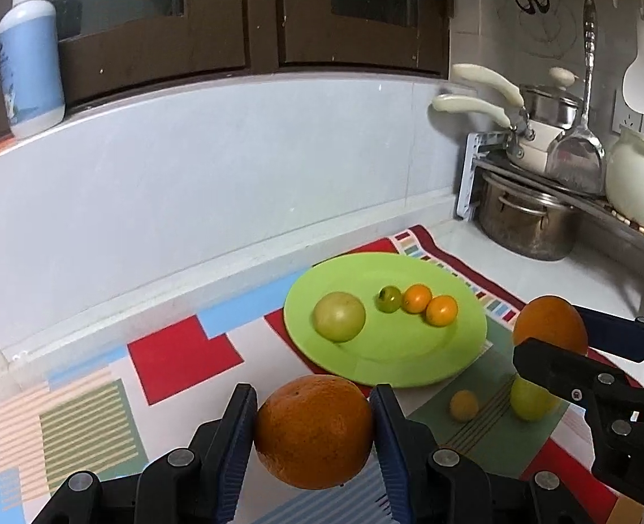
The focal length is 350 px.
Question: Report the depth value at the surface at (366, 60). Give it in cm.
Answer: 45.7 centimeters.

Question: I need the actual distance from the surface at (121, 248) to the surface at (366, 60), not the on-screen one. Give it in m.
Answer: 0.418 meters.

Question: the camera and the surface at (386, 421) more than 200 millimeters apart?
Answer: No.

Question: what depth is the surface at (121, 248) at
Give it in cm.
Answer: 30.6 centimeters.

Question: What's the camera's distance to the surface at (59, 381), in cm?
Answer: 27.5 centimeters.

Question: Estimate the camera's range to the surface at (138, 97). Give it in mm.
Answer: 281 millimeters.

